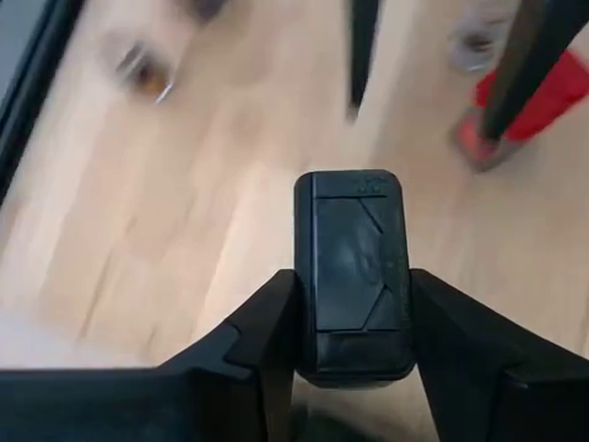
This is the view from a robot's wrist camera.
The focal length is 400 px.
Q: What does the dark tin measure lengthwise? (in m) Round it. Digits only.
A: 0.06
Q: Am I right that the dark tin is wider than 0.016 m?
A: yes
